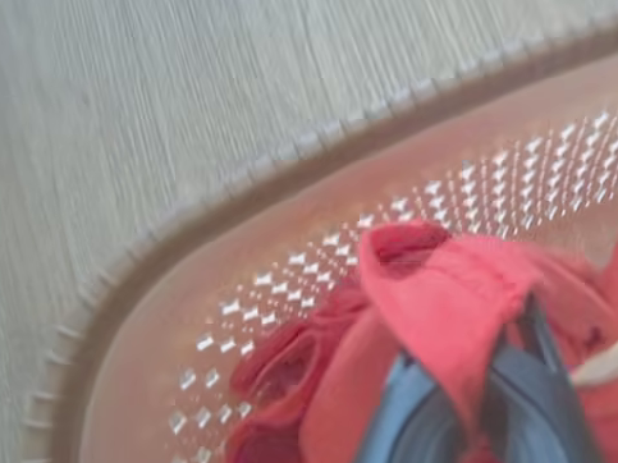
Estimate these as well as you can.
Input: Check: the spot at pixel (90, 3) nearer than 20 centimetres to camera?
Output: no
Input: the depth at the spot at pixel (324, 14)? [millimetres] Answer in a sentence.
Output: In camera coordinates, the spot at pixel (324, 14) has a depth of 359 millimetres.
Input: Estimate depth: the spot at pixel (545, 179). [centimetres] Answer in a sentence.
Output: The estimated depth of the spot at pixel (545, 179) from the camera is 22.4 centimetres.
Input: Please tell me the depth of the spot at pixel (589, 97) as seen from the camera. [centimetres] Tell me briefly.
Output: The depth of the spot at pixel (589, 97) is 18.5 centimetres.
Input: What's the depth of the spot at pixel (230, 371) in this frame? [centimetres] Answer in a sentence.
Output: From where the picture was taken, the spot at pixel (230, 371) is about 23.4 centimetres away.
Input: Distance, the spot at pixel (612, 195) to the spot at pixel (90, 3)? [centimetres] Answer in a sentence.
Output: As the crow flies, the spot at pixel (612, 195) to the spot at pixel (90, 3) is 31.4 centimetres.
